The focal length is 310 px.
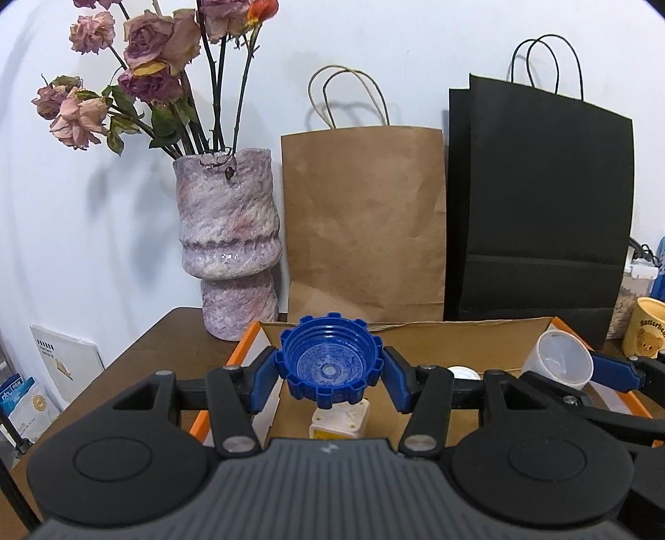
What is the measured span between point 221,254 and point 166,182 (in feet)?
0.772

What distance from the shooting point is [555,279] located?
12.29 inches

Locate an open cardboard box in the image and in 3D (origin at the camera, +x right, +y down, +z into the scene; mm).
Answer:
[457,340], at (134, 67, 306)

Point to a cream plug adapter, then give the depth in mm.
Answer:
(339, 420), 231 mm

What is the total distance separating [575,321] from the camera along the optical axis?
321mm

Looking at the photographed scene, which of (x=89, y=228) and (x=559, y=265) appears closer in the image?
(x=559, y=265)

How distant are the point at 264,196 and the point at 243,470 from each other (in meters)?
0.348

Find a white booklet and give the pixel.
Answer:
[62,366]

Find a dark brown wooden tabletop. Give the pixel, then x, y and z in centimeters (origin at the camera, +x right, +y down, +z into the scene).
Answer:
(166,344), at (-23.7, 9.7, 39.3)

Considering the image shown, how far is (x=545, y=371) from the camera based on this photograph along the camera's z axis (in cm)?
13.8

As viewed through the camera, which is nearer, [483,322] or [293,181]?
[483,322]

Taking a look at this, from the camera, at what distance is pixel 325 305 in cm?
41.7

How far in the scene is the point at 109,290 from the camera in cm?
56.5

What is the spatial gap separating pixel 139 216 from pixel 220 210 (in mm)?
286

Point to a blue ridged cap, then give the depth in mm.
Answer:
[330,366], 154 mm

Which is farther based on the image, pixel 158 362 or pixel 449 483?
pixel 158 362

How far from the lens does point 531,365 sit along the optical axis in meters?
0.151

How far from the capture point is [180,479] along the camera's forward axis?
0.144 feet

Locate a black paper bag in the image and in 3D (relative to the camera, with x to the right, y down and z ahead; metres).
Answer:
[540, 207], at (0.240, -0.080, 0.290)

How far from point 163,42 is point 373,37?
291mm

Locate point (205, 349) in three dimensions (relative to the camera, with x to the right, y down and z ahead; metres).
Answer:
(-0.168, 0.097, 0.385)

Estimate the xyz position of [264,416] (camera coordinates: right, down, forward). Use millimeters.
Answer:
(-60, 124, 253)

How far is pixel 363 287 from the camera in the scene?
0.396m
